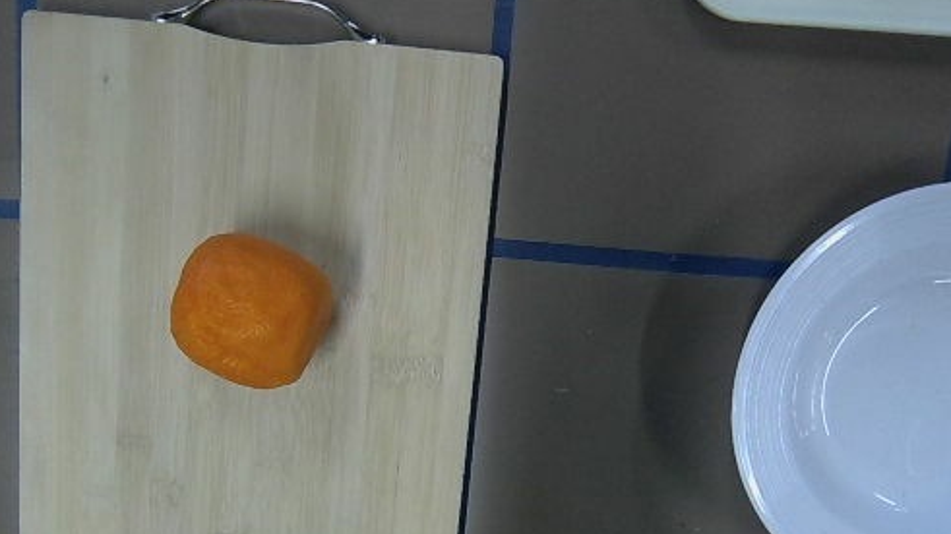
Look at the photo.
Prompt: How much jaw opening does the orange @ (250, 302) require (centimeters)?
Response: A gripper closing on the orange @ (250, 302) needs an opening of about 7.1 cm.

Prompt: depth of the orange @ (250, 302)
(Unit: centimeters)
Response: In this image, the depth of the orange @ (250, 302) is roughly 41.1 cm.

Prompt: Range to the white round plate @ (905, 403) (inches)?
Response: The distance between the lens and the white round plate @ (905, 403) is 19.2 in.

